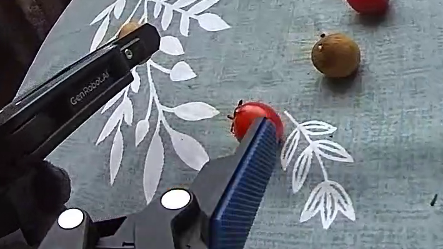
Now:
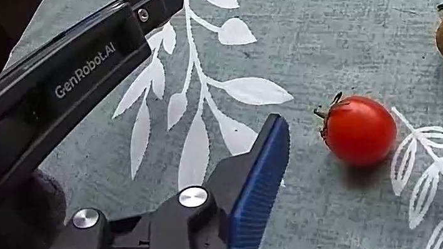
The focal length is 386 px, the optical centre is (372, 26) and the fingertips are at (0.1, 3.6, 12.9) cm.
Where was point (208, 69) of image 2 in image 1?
[163, 100]
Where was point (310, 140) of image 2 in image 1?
[230, 140]
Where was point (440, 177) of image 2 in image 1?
[313, 154]
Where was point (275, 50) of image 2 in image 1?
[208, 81]
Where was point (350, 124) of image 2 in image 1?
[247, 120]
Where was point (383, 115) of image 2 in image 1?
[272, 113]
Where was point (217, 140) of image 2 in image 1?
[169, 148]
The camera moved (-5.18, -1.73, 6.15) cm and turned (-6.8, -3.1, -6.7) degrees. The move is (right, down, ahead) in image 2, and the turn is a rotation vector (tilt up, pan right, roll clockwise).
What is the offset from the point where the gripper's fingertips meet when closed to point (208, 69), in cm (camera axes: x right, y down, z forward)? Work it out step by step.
In image 1: (163, 100)
Lens distortion: too large to triangulate
Depth ≈ 19.8 cm
Right of the camera ≈ -9.0 cm
Down from the camera ≈ 2.4 cm
Offset = (right, down, depth) - fingertips = (-9.0, 2.4, 19.8) - (0.1, 3.6, 12.9) = (-9.1, -1.2, 6.9) cm
Would the fingertips close on that exact spot? no
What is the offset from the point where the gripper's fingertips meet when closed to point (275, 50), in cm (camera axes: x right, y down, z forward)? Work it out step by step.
In image 1: (208, 81)
Lens distortion: too large to triangulate
Depth ≈ 19.6 cm
Right of the camera = (x - centre x) · depth / focal length = (275 - 372) · 19.6 / 386 = -4.9 cm
Down from the camera = (y - centre y) · depth / focal length = (50 - 26) · 19.6 / 386 = 1.2 cm
Offset = (right, down, depth) - fingertips = (-4.9, 1.2, 19.6) - (0.1, 3.6, 12.9) = (-5.0, -2.4, 6.7) cm
Would the fingertips close on that exact spot? no
